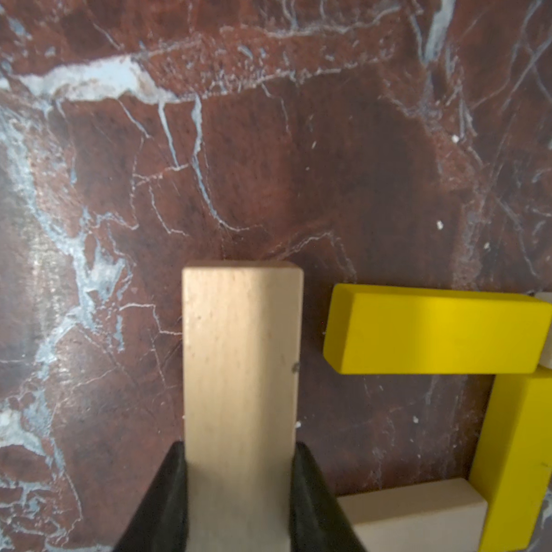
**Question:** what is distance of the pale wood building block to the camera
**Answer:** Roughly 7.8 cm.

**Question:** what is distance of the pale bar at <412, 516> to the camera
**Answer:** Roughly 14.0 cm.

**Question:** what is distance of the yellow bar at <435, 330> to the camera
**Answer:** Roughly 12.0 cm.

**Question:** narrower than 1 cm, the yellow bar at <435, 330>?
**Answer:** No.

